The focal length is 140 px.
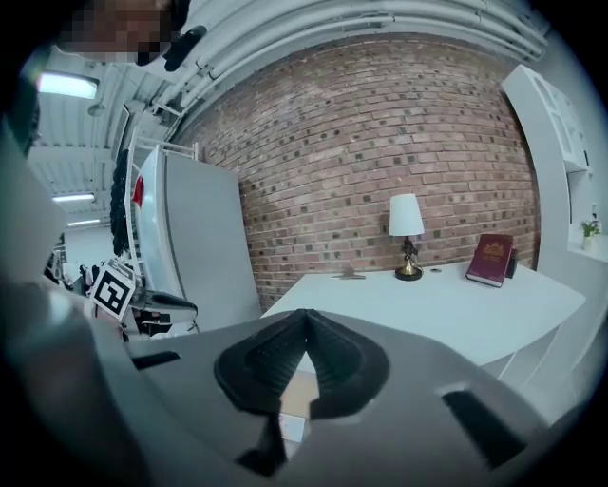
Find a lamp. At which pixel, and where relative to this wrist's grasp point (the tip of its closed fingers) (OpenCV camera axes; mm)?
[407, 219], offset (426, -138, 411)

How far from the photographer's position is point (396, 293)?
19.17 inches

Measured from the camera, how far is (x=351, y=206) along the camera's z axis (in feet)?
2.458

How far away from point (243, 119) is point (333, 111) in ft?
2.425

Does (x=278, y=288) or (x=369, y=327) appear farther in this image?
(x=278, y=288)

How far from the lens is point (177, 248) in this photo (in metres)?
0.505

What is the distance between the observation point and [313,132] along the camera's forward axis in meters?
0.751

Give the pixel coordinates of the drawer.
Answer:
[296, 390]

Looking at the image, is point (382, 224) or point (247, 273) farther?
point (247, 273)

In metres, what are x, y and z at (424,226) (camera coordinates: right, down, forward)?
(0.624, -0.068, 0.627)

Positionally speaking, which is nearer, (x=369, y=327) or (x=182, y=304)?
(x=369, y=327)

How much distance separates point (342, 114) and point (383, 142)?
296 mm

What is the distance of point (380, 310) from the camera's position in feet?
1.370

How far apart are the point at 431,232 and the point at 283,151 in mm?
994

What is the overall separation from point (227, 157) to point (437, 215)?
4.953ft

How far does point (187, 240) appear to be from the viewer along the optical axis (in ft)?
1.832

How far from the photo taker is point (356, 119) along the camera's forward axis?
0.653 m

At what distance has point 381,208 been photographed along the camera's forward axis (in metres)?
0.696

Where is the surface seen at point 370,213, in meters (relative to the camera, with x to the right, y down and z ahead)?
(0.345, -0.140, 0.721)
